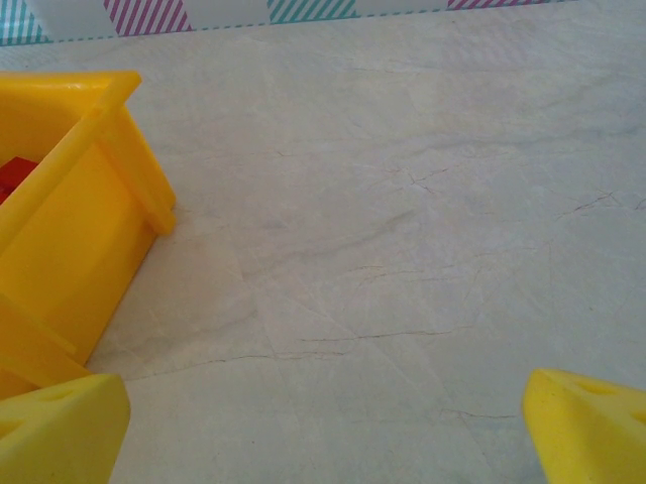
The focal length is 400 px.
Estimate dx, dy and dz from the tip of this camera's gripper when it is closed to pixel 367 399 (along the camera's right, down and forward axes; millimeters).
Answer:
(18, 26, 61)

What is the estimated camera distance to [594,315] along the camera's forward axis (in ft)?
0.538

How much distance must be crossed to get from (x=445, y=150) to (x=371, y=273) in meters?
0.099

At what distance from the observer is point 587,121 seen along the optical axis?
0.240 m

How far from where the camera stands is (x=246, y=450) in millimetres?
148

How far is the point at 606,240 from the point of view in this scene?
18.6 centimetres

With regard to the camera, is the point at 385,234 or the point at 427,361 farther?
the point at 385,234

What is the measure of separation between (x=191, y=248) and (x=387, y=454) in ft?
0.455

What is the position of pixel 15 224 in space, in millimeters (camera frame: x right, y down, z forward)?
(-99, -6, 129)

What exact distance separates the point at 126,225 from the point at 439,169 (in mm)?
170

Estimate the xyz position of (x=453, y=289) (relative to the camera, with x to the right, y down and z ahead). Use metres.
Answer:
(0.061, 0.021, 0.179)

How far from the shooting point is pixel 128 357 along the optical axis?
0.582 feet

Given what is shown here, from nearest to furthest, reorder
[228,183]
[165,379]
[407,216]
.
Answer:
1. [165,379]
2. [407,216]
3. [228,183]

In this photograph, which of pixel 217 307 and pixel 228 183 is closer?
pixel 217 307

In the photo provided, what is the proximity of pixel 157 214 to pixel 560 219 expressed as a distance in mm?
204

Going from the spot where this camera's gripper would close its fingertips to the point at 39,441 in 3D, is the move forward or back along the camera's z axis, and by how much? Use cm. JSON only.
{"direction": "back", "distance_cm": 2.7}

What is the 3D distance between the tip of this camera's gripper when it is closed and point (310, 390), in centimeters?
7.0

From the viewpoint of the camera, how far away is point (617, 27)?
11.95 inches

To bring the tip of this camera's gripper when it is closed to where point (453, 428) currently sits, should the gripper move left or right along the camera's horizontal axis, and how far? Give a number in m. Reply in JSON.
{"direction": "right", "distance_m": 0.048}

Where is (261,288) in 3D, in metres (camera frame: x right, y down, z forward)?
(-0.027, 0.022, 0.192)

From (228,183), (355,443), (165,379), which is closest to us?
(355,443)

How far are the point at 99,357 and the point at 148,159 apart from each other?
95 mm

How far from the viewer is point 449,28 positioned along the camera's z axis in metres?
0.334

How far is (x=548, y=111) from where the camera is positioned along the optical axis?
9.85 inches

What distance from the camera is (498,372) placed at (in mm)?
154

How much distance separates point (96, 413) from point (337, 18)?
0.410 m

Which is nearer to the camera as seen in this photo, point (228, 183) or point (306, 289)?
point (306, 289)
